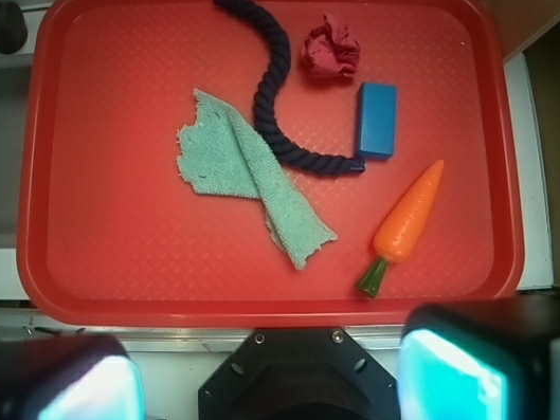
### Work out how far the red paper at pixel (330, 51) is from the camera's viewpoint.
30.6 cm

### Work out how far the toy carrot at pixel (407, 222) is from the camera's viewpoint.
29.2 cm

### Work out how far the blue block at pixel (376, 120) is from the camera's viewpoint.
30.6 cm

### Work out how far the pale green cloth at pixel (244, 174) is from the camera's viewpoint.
30.4 cm

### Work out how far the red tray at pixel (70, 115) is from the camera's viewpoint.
31.0 cm

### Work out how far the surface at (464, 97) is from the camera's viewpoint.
32.2 cm

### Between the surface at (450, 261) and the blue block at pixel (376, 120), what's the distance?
14.1 cm

